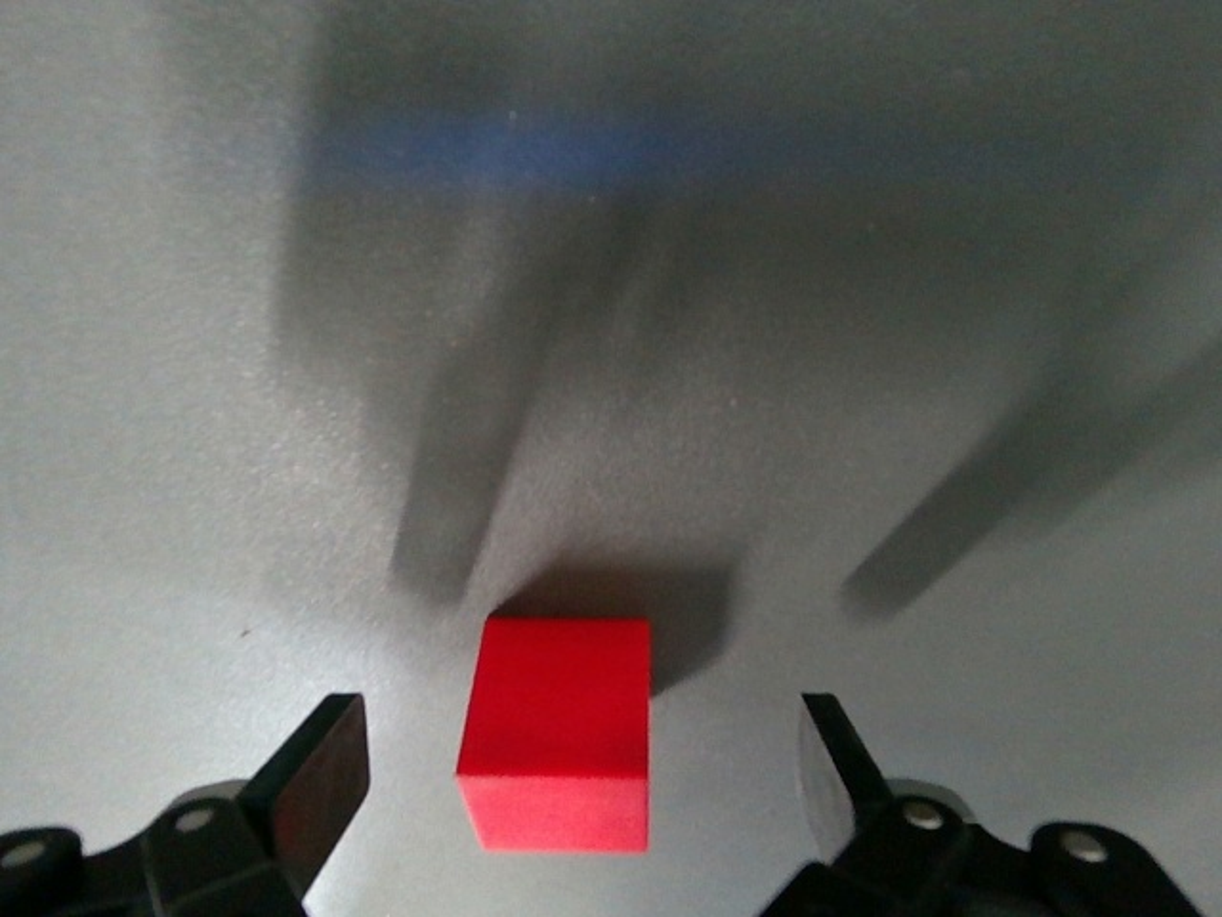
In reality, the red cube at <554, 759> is 3.4 cm wide.
